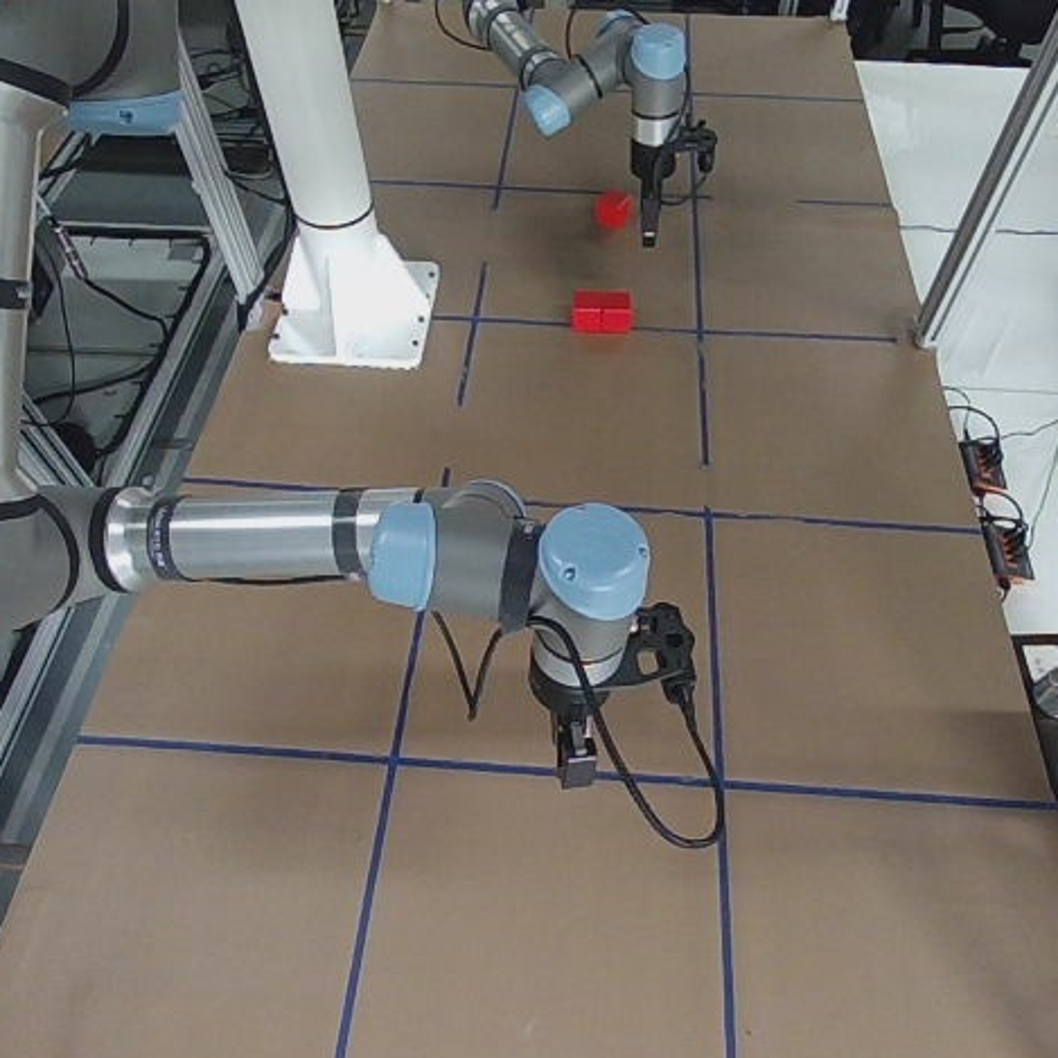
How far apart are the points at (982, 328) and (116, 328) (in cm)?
234.7
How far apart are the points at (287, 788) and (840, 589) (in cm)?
77.3
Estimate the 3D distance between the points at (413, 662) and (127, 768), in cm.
36.5
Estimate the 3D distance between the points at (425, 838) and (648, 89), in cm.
108.8
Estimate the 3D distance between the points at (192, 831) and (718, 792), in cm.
62.2
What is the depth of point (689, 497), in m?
1.258
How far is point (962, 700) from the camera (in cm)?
106.6
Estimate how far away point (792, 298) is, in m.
1.517
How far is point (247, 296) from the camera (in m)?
1.435
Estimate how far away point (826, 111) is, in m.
1.885
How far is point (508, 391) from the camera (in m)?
1.384
